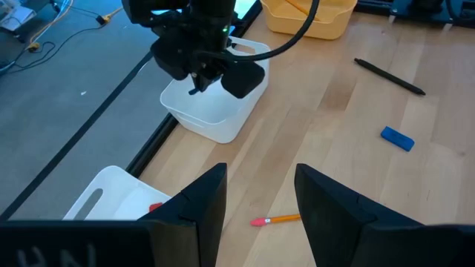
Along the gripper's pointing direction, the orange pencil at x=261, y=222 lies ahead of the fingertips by 20.2 cm.
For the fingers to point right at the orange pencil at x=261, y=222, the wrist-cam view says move down.
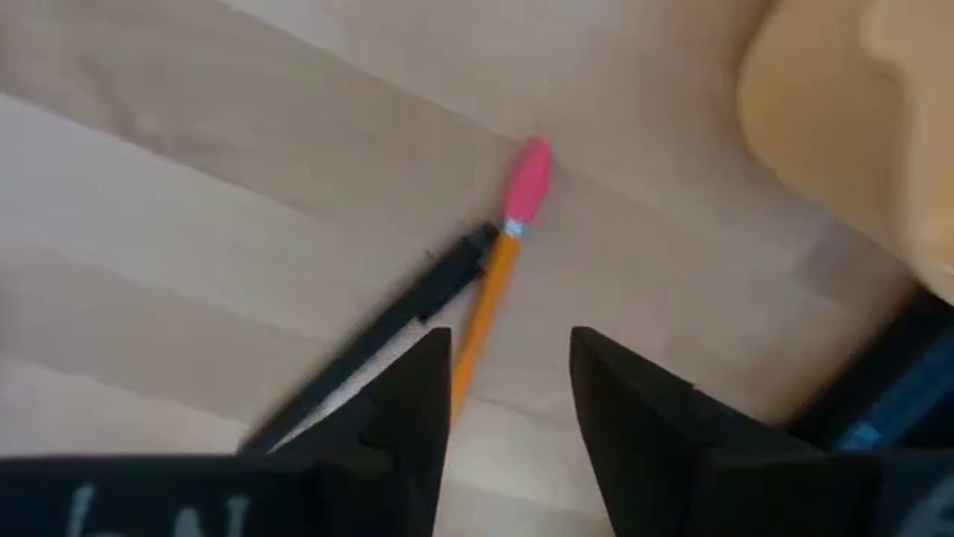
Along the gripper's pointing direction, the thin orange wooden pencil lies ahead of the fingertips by 5.7 cm.
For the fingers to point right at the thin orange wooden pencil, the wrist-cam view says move up.
